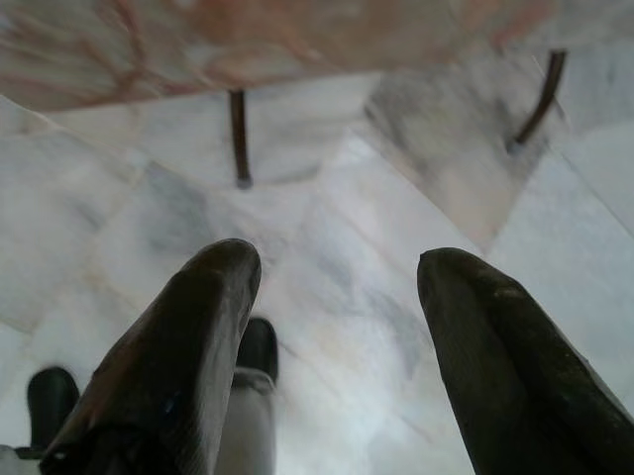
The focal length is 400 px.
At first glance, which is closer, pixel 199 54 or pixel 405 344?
pixel 199 54

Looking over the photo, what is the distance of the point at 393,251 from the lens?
0.65 meters

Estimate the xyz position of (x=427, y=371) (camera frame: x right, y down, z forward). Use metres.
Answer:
(0.178, 0.224, 0.630)

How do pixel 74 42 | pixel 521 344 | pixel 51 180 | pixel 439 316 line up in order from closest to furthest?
pixel 521 344, pixel 439 316, pixel 74 42, pixel 51 180

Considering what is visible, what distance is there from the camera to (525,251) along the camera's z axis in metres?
0.66

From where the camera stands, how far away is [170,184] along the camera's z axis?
2.083 feet

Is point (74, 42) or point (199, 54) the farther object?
point (199, 54)

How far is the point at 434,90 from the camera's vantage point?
67.5 centimetres

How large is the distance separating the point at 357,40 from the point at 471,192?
0.38 m

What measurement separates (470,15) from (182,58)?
0.26 metres

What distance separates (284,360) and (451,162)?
42.3 cm

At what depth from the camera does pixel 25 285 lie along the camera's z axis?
60.8 cm

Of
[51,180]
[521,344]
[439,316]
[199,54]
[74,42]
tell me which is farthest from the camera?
[51,180]

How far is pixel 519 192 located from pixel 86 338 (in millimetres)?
735

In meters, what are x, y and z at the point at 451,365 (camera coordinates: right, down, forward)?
(0.029, 0.029, 0.084)

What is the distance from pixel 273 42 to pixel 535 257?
553 millimetres

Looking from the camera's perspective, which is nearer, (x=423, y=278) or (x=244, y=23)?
(x=423, y=278)

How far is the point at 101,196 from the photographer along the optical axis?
0.63m

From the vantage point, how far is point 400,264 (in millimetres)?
643

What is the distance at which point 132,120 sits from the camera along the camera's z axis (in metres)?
0.64

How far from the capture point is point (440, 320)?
90 mm

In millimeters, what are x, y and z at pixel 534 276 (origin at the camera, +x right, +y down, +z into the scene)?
(366, 77, 660)

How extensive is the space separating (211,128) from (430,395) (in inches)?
21.79
